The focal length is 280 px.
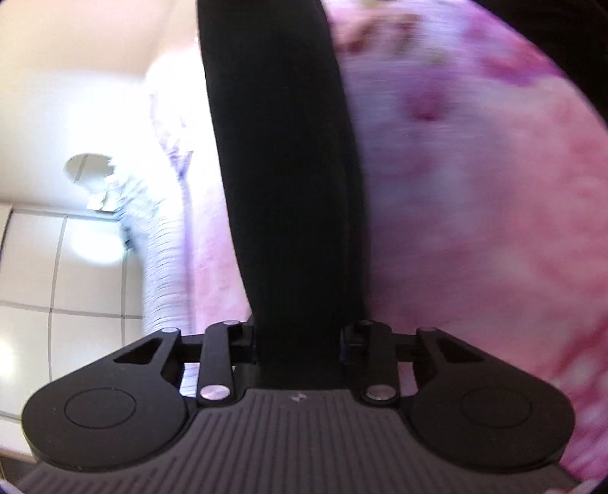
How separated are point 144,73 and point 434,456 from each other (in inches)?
62.54

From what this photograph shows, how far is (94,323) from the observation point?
5.137 feet

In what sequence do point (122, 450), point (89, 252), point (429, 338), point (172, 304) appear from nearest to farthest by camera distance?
point (122, 450) → point (429, 338) → point (172, 304) → point (89, 252)

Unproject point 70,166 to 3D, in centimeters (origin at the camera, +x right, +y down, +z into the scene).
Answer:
(-154.3, -55.3, 135.5)

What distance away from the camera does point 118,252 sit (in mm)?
1862

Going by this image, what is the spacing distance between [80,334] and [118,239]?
2.637 ft

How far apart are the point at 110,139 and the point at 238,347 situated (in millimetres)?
1778

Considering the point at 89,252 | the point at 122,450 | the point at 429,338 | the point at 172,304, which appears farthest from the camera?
the point at 89,252

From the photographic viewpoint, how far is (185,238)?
80.3 cm

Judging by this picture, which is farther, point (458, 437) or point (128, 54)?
point (128, 54)

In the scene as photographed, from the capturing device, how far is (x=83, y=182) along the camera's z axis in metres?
1.55

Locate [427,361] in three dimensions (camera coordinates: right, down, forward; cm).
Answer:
(3.8, 3.4, 7.6)

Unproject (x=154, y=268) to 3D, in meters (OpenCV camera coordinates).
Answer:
(-0.427, 0.052, 0.735)

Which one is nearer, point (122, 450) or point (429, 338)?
point (122, 450)

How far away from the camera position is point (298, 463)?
0.128 ft

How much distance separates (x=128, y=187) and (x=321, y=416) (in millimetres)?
1256

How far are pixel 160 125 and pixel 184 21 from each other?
0.51m

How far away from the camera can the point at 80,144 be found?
1228 mm

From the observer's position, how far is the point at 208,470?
3.6 cm

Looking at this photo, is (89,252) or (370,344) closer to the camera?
(370,344)

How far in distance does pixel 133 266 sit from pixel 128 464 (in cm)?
227.4

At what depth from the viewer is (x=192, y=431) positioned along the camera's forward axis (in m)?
0.04

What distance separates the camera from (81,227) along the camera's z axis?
1.72m
